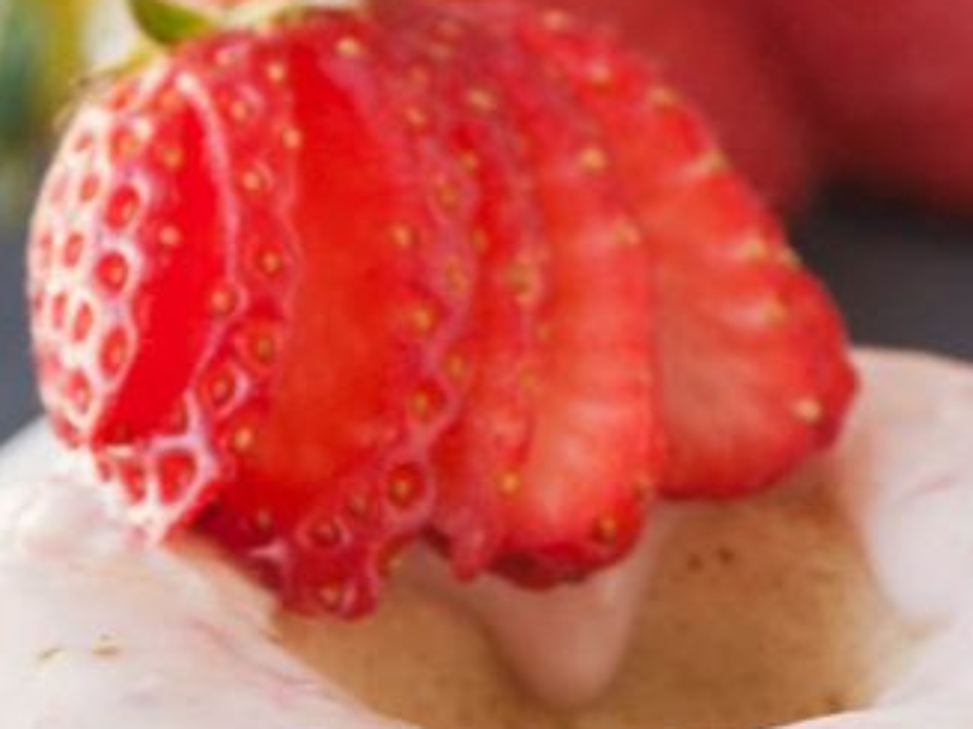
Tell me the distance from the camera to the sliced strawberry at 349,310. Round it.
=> The depth is 0.35 metres.
